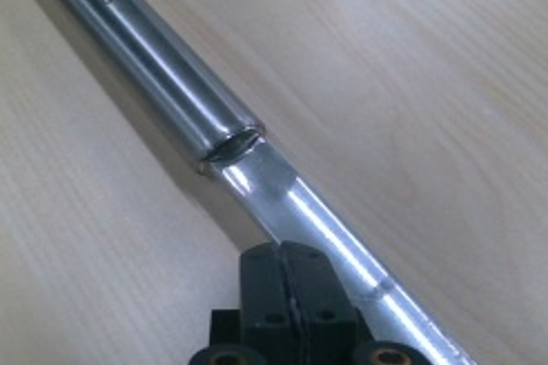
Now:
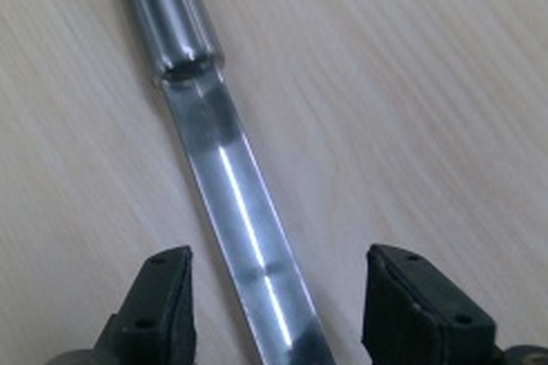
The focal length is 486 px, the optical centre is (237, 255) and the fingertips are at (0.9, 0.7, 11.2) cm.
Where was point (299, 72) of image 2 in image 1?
[435, 109]
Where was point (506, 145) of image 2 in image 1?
out of view
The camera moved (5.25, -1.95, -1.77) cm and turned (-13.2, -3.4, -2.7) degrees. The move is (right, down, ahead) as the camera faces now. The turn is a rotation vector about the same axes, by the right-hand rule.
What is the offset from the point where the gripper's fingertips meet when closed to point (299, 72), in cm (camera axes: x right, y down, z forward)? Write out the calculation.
In image 1: (435, 109)
Lens distortion: small
Without the rotation = (435, 109) rotated by (13.2, 3.4, 2.7) degrees = (503, -19)
Parallax in x = 503 - 299 = 204 px
Pixels from centre = 503 - 237 = 266 px
Depth = (focal length * move right - pixels from centre * move ahead) / parallax = (486 * 5.25 - 266 * (-1.77)) / 204 = (2551.5 - (-470.82)) / 204 = 3022.32 / 204 = 14.8 cm
Right of the camera = (x - centre x) * depth / focal length = (299 - 237) * 14.8 / 486 = 1.9 cm
Down from the camera = (y - centre y) * depth / focal length = (72 - 255) * 14.8 / 486 = -5.6 cm
From the fingertips = (right, down, depth) - fingertips = (1.9, -5.6, 14.8) - (0.9, 0.7, 11.2) = (1.0, -6.3, 3.6) cm
Would the fingertips close on that exact spot? no
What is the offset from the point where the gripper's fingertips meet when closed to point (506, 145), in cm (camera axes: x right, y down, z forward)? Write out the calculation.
In image 1: out of view, so can't triangulate
Depth by eye ≈ 14.2 cm
Right of the camera = (x - centre x) * depth / focal length = (506 - 237) * 14.2 / 486 = 7.9 cm
Down from the camera = (y - centre y) * depth / focal length = (145 - 255) * 14.2 / 486 = -3.2 cm
From the fingertips = (right, down, depth) - fingertips = (7.9, -3.2, 14.2) - (0.9, 0.7, 11.2) = (7.0, -3.9, 3.0) cm
Would the fingertips close on that exact spot? no
